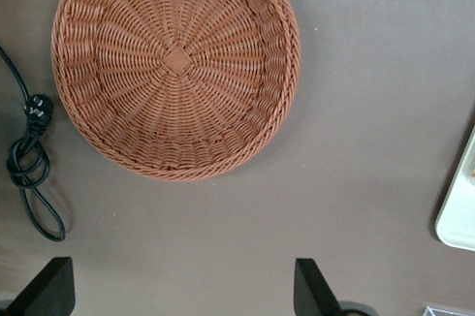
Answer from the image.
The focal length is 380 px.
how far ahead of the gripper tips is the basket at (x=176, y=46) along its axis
0.335 m
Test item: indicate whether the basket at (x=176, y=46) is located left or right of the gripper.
left
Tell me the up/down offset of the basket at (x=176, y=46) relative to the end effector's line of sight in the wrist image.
0.122 m up
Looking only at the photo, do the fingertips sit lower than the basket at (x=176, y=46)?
yes
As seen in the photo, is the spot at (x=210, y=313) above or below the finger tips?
below
